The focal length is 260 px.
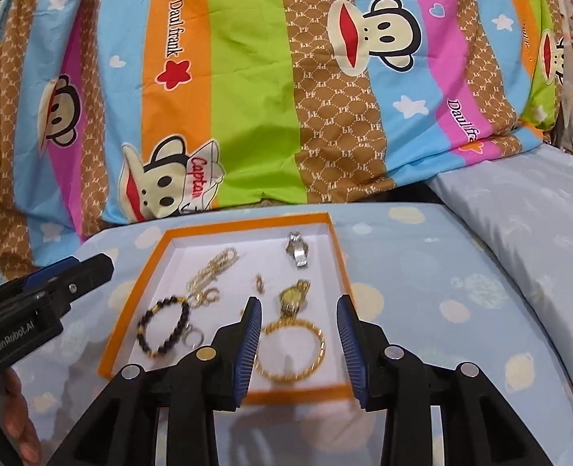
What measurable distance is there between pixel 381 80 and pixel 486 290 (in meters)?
0.389

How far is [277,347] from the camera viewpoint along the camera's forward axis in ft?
0.634

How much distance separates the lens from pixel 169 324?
220mm

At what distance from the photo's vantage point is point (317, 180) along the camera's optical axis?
1.278ft

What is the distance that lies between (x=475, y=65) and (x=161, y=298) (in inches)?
28.75

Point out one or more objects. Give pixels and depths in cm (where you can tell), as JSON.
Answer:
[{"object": "gold watch", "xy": [293, 296], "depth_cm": 21.8}, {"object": "silver watch", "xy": [297, 249], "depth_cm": 27.0}, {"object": "orange-rimmed white tray", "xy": [336, 253]}, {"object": "silver ring", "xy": [192, 338]}, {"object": "pearl chain", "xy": [214, 271]}, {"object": "black bead bracelet", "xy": [164, 328]}]

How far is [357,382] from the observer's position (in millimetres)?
72

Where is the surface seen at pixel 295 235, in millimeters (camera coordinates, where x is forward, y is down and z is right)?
(283, 3, 10)

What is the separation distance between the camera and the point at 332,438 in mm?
125

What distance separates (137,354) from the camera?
0.623 feet

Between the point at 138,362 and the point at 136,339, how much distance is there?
0.085ft

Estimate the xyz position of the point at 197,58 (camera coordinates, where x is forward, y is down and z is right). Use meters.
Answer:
(0.379, -0.325, -0.169)

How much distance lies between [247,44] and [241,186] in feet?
0.894

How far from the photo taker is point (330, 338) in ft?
0.633

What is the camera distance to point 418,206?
341 mm

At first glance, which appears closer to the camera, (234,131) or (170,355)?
(170,355)

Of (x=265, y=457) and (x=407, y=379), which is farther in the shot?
(x=265, y=457)

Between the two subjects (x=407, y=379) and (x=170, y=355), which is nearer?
(x=407, y=379)
